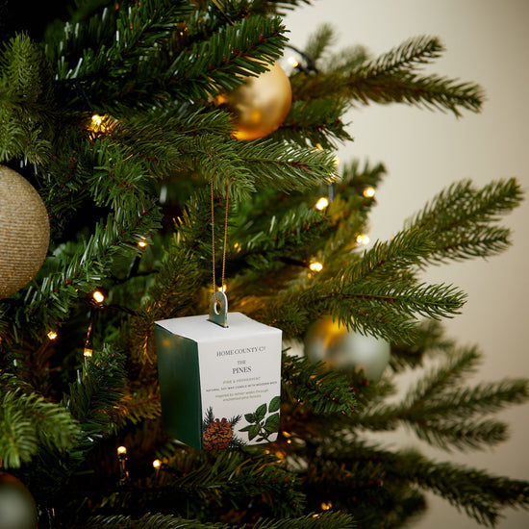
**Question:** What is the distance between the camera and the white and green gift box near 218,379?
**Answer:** About 53.0 centimetres from the camera.

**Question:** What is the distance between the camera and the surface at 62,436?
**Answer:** About 43.8 centimetres from the camera.

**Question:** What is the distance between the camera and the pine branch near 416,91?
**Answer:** About 73.9 centimetres from the camera.

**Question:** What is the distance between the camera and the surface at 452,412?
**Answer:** About 87.4 centimetres from the camera.

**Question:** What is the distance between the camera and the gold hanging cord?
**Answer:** About 54.8 centimetres from the camera.

